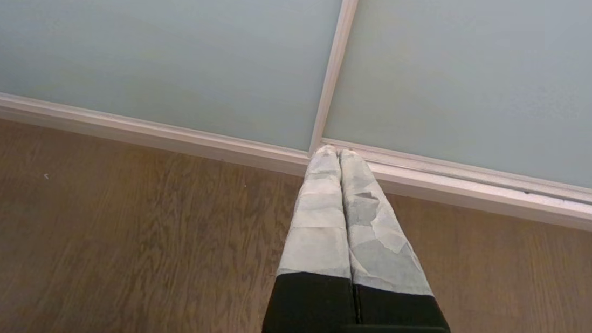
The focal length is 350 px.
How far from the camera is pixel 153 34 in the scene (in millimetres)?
488

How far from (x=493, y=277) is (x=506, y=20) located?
1.924ft

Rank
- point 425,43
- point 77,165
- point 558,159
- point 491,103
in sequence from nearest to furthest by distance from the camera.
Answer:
point 425,43 < point 491,103 < point 558,159 < point 77,165

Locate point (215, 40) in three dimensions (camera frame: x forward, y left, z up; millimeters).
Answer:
(480, 110, 172)

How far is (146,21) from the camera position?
467 mm

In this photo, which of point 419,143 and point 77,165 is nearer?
point 419,143

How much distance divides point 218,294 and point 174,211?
201mm

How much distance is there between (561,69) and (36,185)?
970 millimetres

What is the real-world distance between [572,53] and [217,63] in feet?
1.571

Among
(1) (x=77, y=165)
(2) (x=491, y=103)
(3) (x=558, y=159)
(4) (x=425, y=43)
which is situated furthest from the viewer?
(1) (x=77, y=165)

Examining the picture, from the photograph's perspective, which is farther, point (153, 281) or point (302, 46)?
point (153, 281)

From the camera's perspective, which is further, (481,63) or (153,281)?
(153,281)

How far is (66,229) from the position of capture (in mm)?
706

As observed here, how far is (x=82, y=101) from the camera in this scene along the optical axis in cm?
70.6

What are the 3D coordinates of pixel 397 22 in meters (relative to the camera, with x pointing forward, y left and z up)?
(0.415, -0.122, 0.173)

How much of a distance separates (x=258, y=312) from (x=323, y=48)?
48.1cm

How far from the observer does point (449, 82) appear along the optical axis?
49.2 centimetres

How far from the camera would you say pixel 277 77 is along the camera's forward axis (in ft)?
1.734

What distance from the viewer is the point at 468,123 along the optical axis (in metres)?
0.572

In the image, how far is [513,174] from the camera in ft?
2.307

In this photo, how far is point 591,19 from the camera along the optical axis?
0.383 m

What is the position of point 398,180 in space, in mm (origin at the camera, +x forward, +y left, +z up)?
(758, -226, -31)

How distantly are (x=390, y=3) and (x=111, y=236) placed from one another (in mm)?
666
